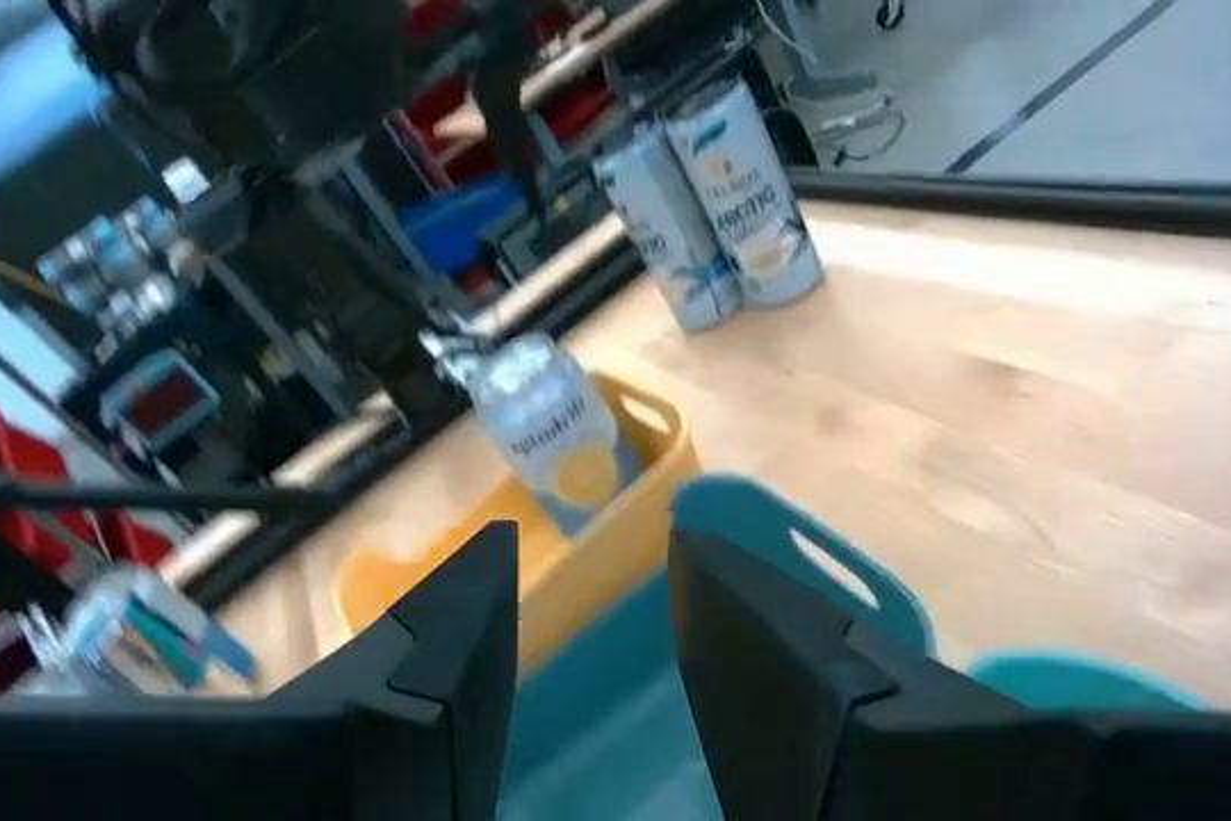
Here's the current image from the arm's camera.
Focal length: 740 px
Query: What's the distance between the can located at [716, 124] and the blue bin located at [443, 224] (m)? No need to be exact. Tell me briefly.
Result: ~2.5 m
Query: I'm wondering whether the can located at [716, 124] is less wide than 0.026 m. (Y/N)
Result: N
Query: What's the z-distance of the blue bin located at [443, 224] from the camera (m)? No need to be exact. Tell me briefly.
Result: I'd say 2.9 m.
